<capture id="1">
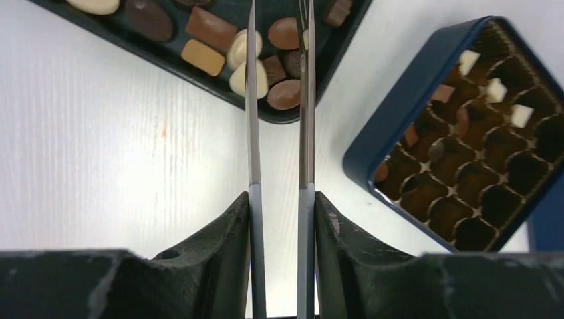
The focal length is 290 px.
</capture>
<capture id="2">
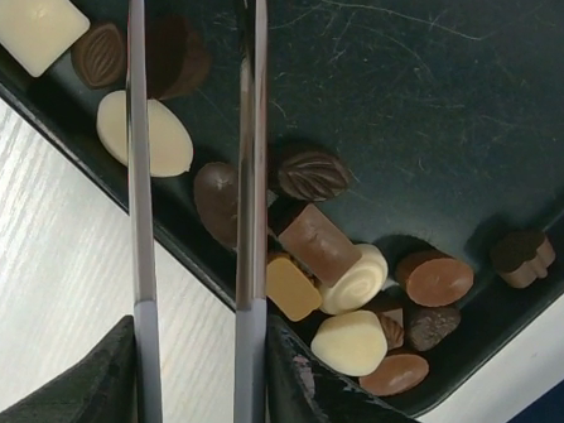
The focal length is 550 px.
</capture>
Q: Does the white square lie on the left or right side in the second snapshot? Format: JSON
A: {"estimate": "left"}
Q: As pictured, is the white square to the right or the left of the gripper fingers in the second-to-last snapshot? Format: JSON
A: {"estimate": "right"}
